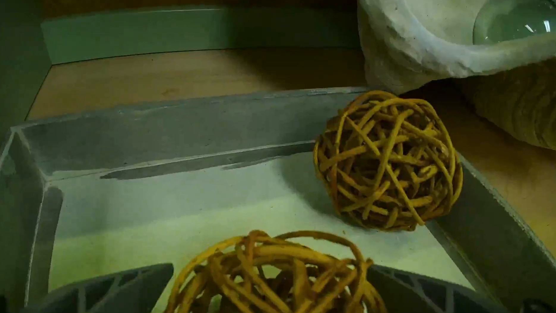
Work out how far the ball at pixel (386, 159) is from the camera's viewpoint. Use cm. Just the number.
13.4
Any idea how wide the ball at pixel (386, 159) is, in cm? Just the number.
7.1
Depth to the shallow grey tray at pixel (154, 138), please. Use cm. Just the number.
19.2
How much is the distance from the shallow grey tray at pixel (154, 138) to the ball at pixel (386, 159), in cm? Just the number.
14.6
